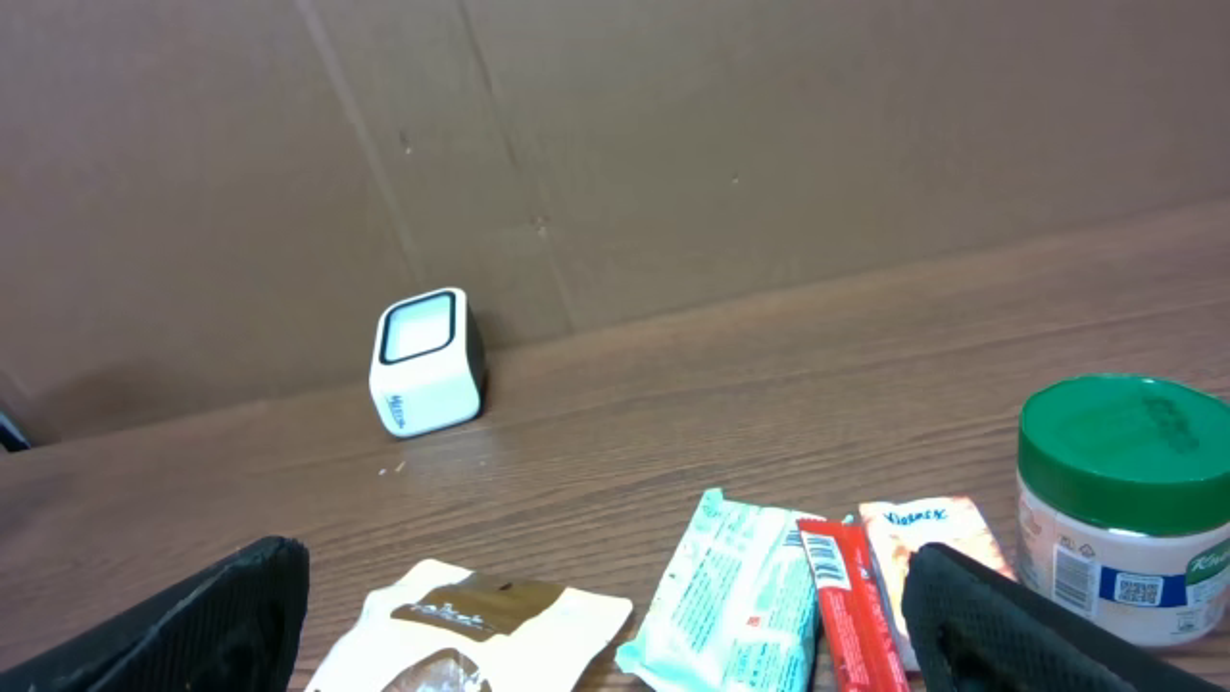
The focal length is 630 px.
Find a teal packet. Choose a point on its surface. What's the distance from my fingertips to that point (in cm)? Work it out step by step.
Where the fingertips would meet: pixel (608, 572), depth: about 9.5 cm
Teal packet: pixel (727, 627), depth: about 26.7 cm
Ahead = object depth - fingertip depth = 26.7 - 9.5 = 17.2 cm
Right of the fingertips: about 5.1 cm
Down from the fingertips: about 8.7 cm
Straight-line distance = sqrt(ahead^2 + right^2 + down^2) = sqrt(17.2^2 + 5.1^2 + 8.7^2) = 19.9 cm
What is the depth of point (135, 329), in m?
0.752
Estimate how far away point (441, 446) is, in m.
0.525
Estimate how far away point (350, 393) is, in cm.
69.1
